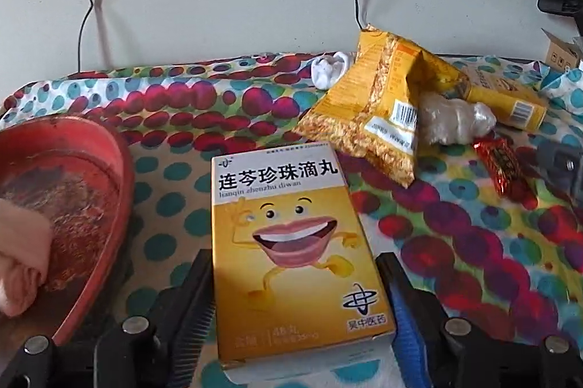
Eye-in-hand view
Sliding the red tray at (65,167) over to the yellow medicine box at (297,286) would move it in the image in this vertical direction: down.
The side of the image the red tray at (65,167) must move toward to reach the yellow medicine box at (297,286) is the right.
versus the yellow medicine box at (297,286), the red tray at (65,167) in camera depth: farther
